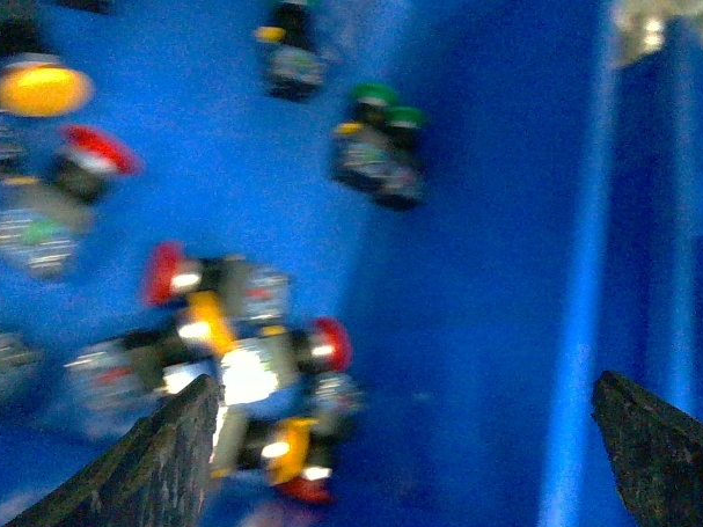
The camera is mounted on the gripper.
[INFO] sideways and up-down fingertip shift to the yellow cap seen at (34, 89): left: 165 mm and up: 40 mm
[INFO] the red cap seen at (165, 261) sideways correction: left: 112 mm
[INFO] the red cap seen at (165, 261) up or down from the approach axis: down
